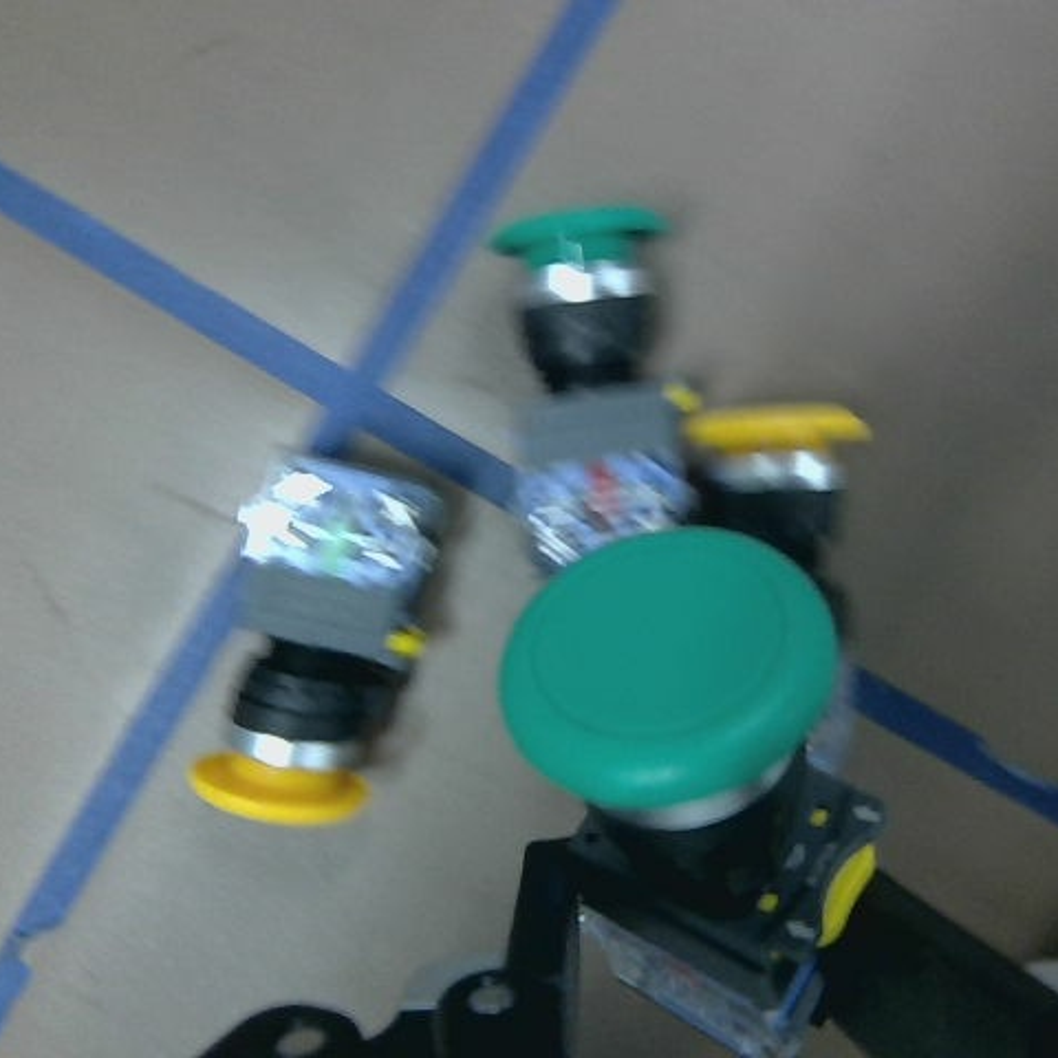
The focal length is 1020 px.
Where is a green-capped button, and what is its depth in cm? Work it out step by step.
Position in the image: (671, 666)
Opposite edges: (506, 711), (831, 622)
Span in the image = √((831 − 506)² + (711 − 622)²) = 337 px
Physical span ≈ 3.9 cm
Distance from the camera = focal length × physical span ÷ span in the image = 1020 × 3.9 ÷ 337 = 11.8 cm
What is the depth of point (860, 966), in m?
0.134
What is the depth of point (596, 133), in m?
0.235
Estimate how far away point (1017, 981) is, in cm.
11.2
